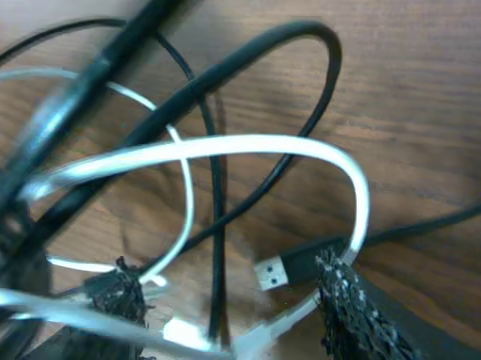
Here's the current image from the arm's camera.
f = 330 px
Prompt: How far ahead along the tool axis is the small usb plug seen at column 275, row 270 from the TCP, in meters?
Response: ~0.046 m

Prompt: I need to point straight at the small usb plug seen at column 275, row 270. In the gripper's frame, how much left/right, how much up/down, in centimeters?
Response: right 2.5 cm, then down 2.9 cm

